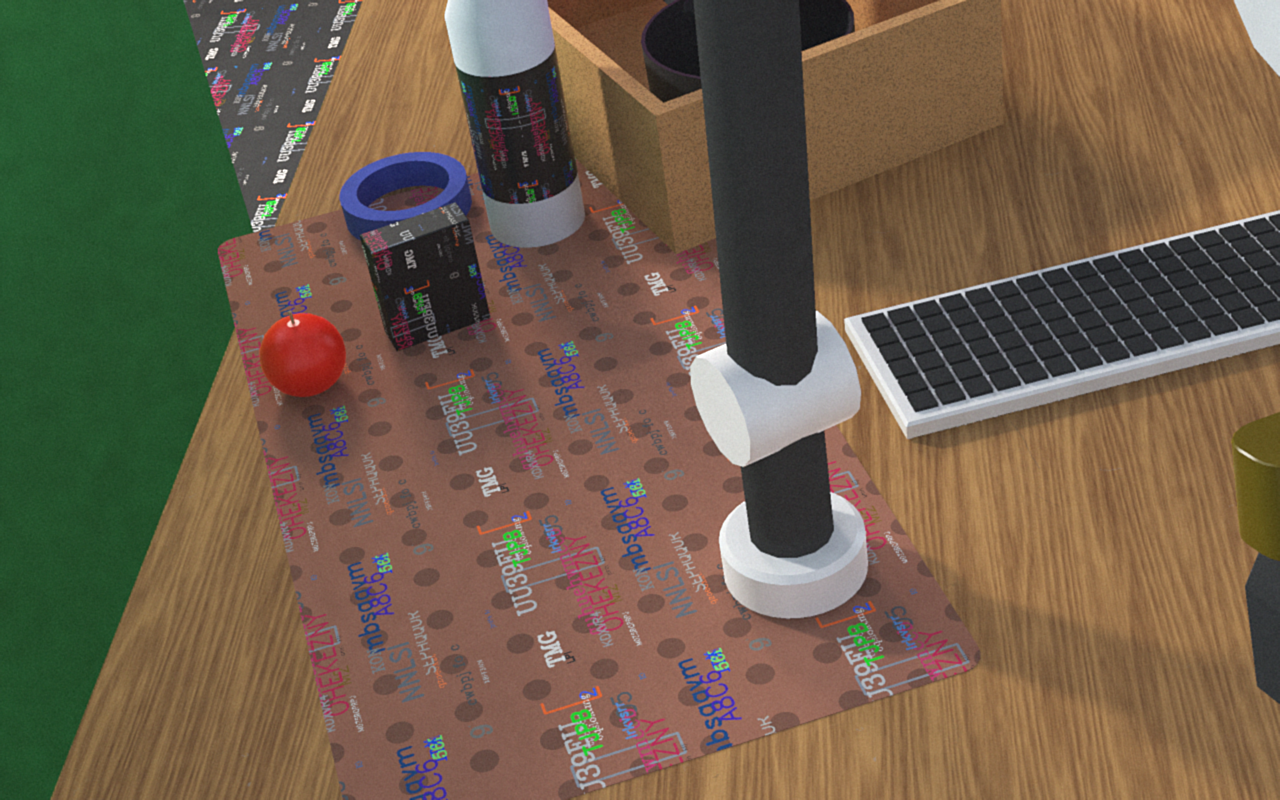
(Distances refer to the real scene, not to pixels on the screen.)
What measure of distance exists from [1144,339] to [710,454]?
11.74 inches

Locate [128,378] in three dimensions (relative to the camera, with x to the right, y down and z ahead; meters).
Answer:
(-0.552, -0.023, 2.091)

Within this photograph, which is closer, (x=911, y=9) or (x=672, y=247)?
(x=672, y=247)

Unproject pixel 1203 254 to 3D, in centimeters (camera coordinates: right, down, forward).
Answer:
(39.3, -10.2, 135.3)

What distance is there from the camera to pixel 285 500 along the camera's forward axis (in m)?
1.301

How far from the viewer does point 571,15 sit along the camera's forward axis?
177.8 centimetres

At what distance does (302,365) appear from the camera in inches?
53.35

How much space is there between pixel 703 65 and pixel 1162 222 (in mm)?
594

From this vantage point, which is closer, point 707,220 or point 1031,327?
point 1031,327

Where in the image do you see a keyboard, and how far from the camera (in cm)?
(1075, 326), 130.8 cm

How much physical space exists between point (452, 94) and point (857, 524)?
0.732 metres

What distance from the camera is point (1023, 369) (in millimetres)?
1279

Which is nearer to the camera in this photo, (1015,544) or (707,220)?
(1015,544)

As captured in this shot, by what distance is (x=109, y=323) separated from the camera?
2.051m

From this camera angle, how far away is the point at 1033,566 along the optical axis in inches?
45.51

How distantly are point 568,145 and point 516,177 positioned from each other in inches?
1.91

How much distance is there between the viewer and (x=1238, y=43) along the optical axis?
1.611 meters

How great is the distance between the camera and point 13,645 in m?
1.785
